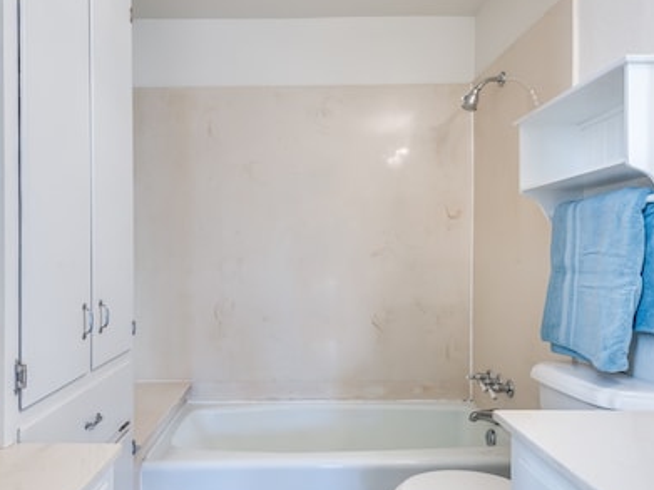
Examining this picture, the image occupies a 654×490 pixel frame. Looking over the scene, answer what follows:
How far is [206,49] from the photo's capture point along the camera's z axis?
2.49 metres

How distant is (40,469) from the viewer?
71 centimetres

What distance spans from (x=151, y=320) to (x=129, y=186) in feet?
3.53

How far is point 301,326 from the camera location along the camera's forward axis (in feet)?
8.04

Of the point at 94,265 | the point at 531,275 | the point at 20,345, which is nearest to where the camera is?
the point at 20,345

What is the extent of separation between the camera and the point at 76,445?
0.81 meters

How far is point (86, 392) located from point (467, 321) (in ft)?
6.45

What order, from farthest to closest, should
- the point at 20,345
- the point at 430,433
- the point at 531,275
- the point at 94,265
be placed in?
the point at 430,433 > the point at 531,275 > the point at 94,265 > the point at 20,345

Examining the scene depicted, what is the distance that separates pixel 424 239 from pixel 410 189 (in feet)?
0.91

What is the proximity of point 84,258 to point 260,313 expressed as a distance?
4.46ft

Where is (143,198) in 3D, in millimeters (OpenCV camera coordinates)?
(-1009, -251, 2424)

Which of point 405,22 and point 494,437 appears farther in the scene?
point 405,22

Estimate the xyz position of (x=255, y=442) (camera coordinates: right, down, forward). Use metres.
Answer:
(-0.38, 1.03, 2.29)

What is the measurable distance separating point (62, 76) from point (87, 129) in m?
0.17

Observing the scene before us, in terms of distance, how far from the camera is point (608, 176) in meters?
1.34

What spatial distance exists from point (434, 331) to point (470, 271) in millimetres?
376

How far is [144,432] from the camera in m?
1.64

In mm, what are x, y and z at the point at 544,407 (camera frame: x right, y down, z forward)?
(641, 491, 1423)

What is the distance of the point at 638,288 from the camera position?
121 cm

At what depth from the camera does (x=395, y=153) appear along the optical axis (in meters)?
2.55

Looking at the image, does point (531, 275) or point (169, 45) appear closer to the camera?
point (531, 275)

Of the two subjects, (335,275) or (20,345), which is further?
(335,275)

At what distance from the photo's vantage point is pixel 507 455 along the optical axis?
179cm
